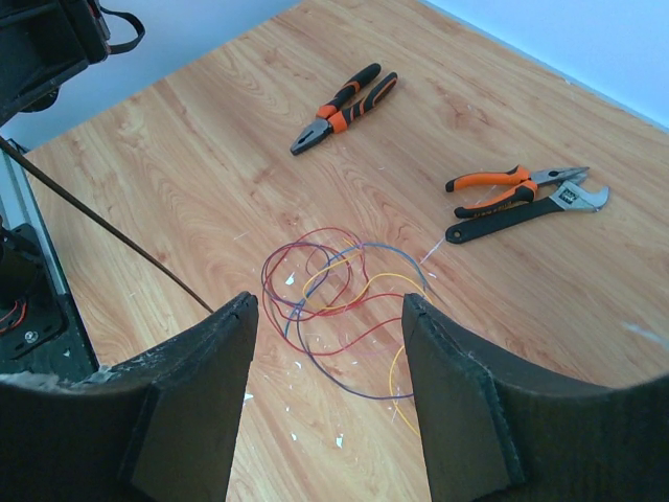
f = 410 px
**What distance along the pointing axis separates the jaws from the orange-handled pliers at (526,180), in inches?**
11.2 inches

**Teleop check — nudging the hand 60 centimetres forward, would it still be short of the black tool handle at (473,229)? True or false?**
false

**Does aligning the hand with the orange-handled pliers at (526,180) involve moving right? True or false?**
true

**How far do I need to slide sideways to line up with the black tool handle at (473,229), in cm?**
right by 16.7 centimetres

